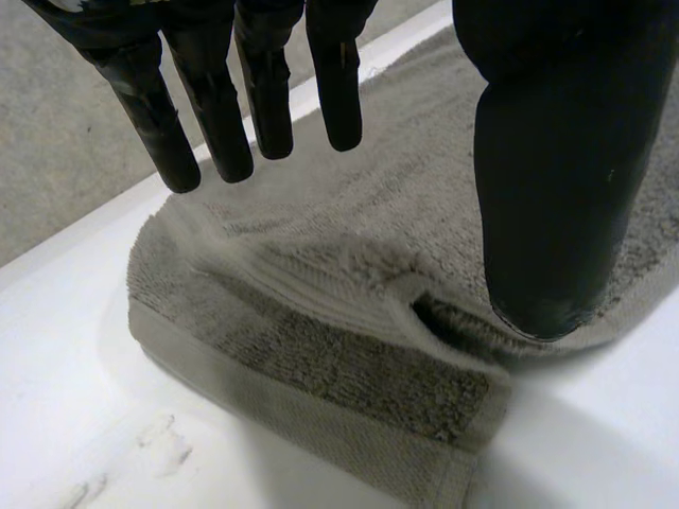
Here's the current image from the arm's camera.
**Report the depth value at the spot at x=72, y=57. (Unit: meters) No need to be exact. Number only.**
0.58

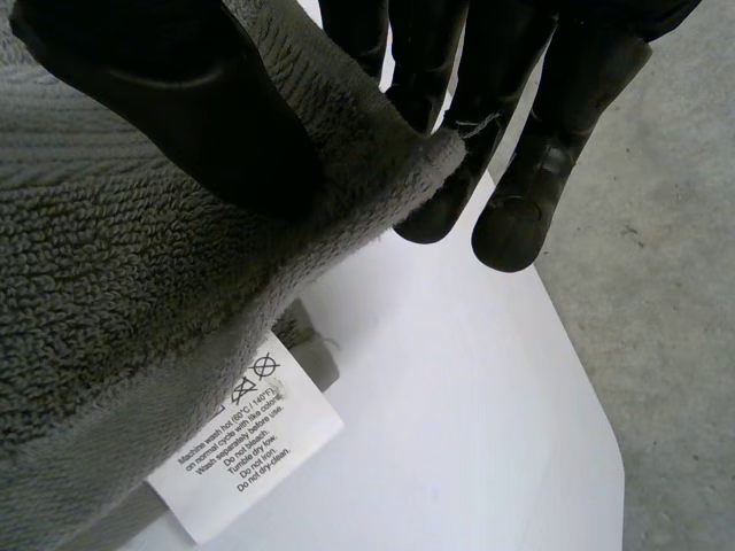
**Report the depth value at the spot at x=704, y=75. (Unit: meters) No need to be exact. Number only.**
0.43

